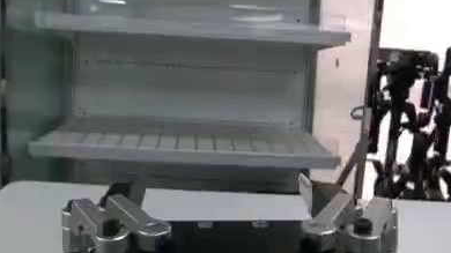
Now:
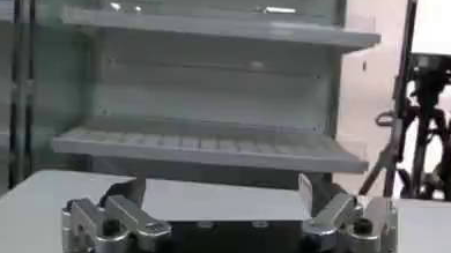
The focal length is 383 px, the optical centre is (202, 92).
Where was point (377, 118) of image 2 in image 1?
[352, 112]
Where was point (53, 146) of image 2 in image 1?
[31, 150]
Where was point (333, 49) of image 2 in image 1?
[308, 46]
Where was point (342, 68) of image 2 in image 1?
[318, 65]
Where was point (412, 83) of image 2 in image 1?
[384, 78]
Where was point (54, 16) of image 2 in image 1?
[28, 20]
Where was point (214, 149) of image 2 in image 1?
[193, 148]
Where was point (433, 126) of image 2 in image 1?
[404, 120]
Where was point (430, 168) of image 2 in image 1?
[402, 159]
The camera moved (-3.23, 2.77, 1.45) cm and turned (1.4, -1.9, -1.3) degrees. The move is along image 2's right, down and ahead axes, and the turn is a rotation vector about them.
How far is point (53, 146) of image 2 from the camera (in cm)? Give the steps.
Same point in image 1: (31, 150)
Lens distortion: small
Corrected for the turn = (31, 150) rotated by (-1.4, 1.9, 1.3) degrees = (44, 155)
Parallax in x = 44 - 53 = -9 px, too small to triangulate
Depth by eye: about 107.2 cm
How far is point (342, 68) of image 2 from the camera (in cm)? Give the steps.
Same point in image 1: (318, 65)
Lens distortion: small
Corrected for the turn = (318, 65) rotated by (-1.4, 1.9, 1.3) degrees = (332, 77)
Parallax in x = 332 - 342 = -10 px
Pixels from centre = 332 - 202 = 130 px
Depth = (focal length * move right - pixels from centre * move ahead) / parallax = (383 * (-3.23) - 130 * 1.45) / (-10) = (-1237.09 - 188.5) / (-10) = -1425.59 / (-10) = 142.6 cm
